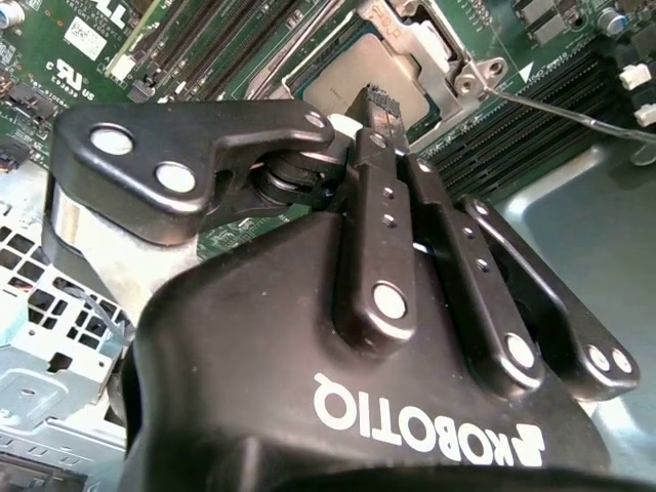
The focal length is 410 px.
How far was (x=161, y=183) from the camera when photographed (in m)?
0.073

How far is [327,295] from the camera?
0.075 metres

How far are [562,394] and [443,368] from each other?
0.109 feet

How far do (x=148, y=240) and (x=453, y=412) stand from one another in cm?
6.4

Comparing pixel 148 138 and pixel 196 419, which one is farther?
pixel 148 138

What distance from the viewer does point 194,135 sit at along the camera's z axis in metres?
0.086

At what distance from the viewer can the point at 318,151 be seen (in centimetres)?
11.7

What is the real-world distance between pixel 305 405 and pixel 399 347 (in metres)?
0.020

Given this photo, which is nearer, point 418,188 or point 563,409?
point 563,409

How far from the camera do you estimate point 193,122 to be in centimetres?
8.9

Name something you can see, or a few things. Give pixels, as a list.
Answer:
- thin lever rod (589,121)

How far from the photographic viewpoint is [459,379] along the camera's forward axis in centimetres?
7.5

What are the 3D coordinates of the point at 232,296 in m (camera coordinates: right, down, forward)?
(-0.015, 0.009, 0.066)

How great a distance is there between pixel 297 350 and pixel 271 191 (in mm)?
71

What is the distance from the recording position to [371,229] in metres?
0.085

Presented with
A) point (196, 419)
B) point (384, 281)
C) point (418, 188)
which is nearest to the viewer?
point (196, 419)

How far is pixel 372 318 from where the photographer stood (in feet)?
0.217

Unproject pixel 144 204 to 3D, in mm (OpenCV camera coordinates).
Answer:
(-32, -6, 71)
